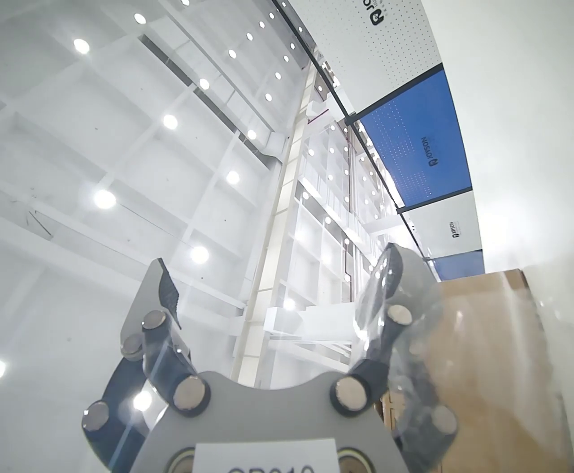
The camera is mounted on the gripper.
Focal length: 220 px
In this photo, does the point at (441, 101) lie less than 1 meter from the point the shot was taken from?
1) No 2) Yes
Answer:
1
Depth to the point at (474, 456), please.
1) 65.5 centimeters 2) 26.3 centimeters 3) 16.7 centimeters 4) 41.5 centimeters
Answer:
3
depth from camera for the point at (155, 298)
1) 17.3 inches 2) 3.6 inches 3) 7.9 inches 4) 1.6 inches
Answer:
2
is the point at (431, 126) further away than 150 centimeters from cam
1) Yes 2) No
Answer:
1
